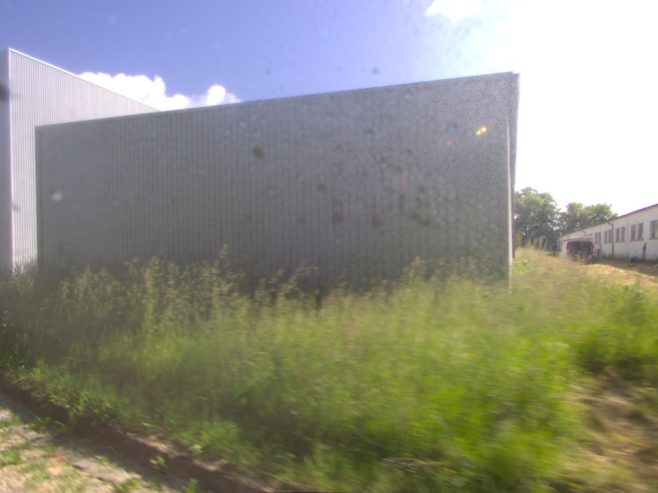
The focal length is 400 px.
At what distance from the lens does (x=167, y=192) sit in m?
10.9

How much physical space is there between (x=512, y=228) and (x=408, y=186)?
2054mm

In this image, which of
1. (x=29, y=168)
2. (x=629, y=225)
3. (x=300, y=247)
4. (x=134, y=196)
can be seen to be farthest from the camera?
(x=629, y=225)

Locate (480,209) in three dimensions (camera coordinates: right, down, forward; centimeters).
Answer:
(283, -67, 775)

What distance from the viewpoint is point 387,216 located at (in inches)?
332

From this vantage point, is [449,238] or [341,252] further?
[341,252]

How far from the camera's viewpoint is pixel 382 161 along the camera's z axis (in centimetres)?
849

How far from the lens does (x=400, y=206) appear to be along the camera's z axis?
27.4 feet

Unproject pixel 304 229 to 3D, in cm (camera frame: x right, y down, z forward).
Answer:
(-57, -36, 922)

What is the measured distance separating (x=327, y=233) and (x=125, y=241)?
645 centimetres

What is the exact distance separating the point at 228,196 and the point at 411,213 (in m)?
4.62

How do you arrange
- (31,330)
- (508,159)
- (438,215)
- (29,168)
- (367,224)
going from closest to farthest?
(31,330), (508,159), (438,215), (367,224), (29,168)

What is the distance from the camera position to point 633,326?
561 centimetres

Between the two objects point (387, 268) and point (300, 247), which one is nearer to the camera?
point (387, 268)

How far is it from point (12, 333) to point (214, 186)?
18.3 ft

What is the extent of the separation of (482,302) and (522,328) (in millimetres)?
540

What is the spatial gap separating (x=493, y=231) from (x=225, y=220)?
20.2 ft

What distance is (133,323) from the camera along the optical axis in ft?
17.0

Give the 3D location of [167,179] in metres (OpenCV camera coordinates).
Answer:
(-4.43, -1.76, 10.86)

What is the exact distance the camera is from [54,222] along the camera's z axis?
12.9 meters

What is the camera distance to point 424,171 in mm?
8127

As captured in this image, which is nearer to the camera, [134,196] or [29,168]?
[134,196]

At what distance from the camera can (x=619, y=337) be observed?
5.05m
